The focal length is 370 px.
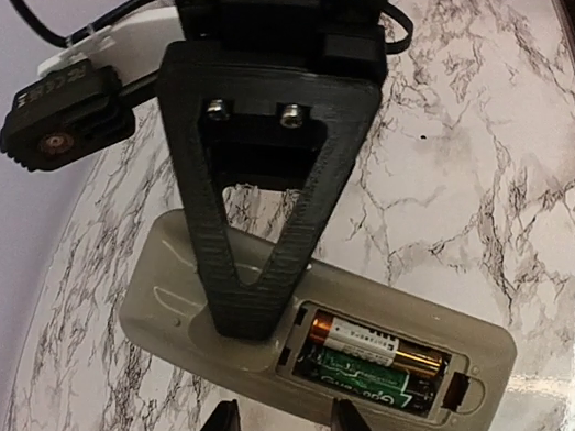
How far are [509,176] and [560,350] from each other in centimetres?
14.0

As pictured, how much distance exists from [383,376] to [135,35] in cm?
14.4

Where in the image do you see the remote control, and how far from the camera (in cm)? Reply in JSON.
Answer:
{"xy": [198, 310], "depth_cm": 10.4}

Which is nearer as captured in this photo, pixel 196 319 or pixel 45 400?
pixel 196 319

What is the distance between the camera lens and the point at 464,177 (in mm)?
280

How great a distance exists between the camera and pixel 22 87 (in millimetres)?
505

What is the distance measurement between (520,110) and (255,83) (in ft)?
0.945

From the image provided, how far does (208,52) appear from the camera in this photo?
3.95 inches

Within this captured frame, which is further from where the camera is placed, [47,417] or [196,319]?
[47,417]

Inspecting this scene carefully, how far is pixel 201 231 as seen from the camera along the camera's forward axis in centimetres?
10.0

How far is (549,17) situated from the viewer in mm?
302

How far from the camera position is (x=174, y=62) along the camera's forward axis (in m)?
0.099

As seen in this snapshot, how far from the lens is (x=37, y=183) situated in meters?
0.549

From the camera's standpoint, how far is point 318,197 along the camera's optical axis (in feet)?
0.330

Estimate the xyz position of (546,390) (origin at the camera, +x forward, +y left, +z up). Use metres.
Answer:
(0.183, -0.170, -0.113)

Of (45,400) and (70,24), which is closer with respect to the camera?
(45,400)

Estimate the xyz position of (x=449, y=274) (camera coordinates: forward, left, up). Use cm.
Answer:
(25.3, -11.9, -4.3)

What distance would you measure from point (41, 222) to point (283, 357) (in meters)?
0.628
